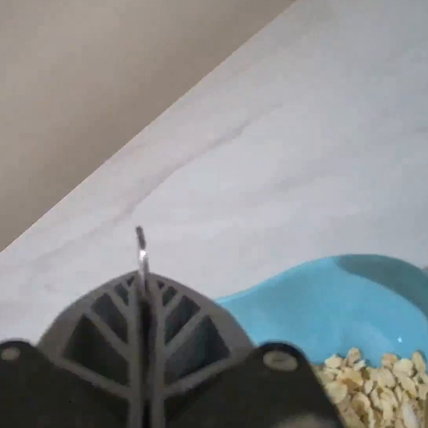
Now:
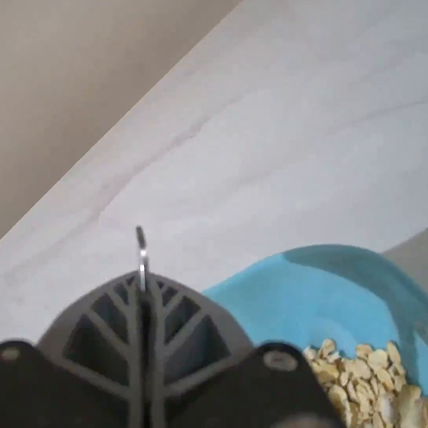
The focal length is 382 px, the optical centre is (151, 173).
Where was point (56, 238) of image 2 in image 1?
[87, 229]
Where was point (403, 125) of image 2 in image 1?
out of view
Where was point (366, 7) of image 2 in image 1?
[415, 23]
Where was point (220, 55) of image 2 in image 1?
[262, 61]
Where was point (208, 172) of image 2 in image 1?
[246, 175]
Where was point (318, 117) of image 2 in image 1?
[362, 129]
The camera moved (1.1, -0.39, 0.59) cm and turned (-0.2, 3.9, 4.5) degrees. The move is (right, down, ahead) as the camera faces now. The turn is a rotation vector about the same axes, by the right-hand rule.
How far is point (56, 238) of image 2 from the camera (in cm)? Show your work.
Same point in image 1: (87, 229)
Lens distortion: small
With the camera's turn undone = (87, 229) rotated by (0.2, -3.9, -4.5) degrees = (65, 234)
Shift in x = 65 − 56 = 9 px, too small to triangulate
Depth by eye ≈ 50.0 cm
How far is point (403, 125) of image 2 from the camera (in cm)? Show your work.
Same point in image 1: out of view, so can't triangulate
Depth by eye ≈ 21.0 cm
